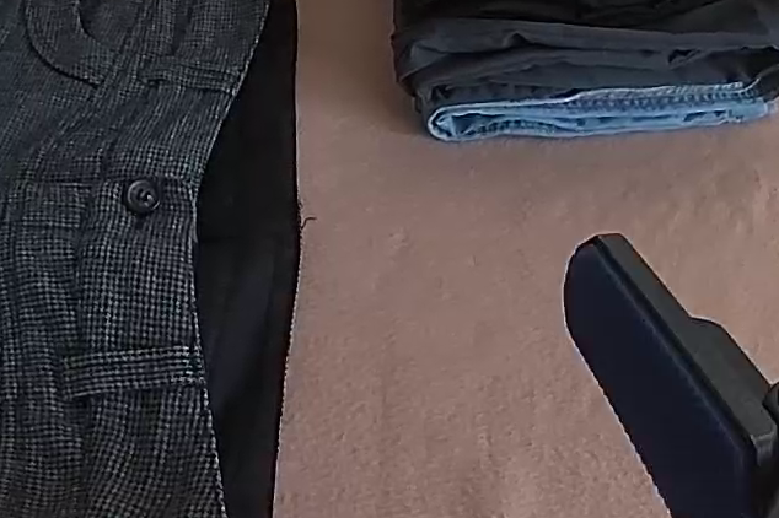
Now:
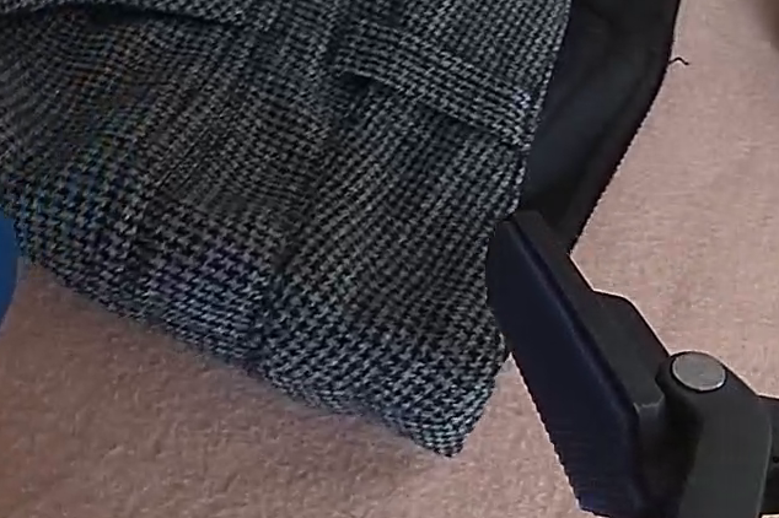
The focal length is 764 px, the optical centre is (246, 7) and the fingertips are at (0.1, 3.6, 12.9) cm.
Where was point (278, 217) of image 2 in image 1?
[71, 512]
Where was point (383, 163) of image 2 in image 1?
[120, 441]
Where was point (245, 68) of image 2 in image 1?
[16, 430]
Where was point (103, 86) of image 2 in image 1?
out of view
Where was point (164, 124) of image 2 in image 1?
out of view
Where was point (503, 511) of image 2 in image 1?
out of view
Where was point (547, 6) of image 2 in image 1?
[173, 273]
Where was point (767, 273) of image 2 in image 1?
[457, 318]
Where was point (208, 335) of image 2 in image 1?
out of view
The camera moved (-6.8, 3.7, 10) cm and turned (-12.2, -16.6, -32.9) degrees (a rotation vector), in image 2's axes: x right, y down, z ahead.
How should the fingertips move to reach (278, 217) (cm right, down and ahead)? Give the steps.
In image 1: (71, 512)
Lens distortion: too large to triangulate
Depth ≈ 14.5 cm
Right of the camera = (x − centre x) × depth / focal length = (278 − 246) × 14.5 / 764 = 0.6 cm
Down from the camera = (y − centre y) × depth / focal length = (217 − 7) × 14.5 / 764 = 4.0 cm
Offset = (right, down, depth) − fingertips = (0.6, 4.0, 14.5) − (0.1, 3.6, 12.9) = (0.5, 0.4, 1.6) cm
Between the fingers? maybe
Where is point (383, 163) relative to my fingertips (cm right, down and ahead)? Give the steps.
In image 1: (120, 441)
Lens distortion: too large to triangulate
Depth ≈ 17.3 cm
Right of the camera = (x − centre x) × depth / focal length = (383 − 246) × 17.3 / 764 = 3.1 cm
Down from the camera = (y − centre y) × depth / focal length = (163 − 7) × 17.3 / 764 = 3.5 cm
Offset = (right, down, depth) − fingertips = (3.1, 3.5, 17.3) − (0.1, 3.6, 12.9) = (3.0, -0.1, 4.4) cm
Between the fingers? no
